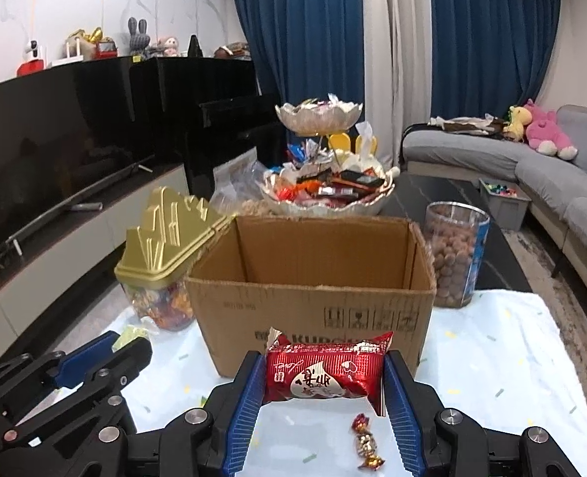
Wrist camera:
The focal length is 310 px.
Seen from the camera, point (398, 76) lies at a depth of 2.21 m.
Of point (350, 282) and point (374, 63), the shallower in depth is point (350, 282).
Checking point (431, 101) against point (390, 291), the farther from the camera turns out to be point (431, 101).
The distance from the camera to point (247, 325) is 0.29 m.
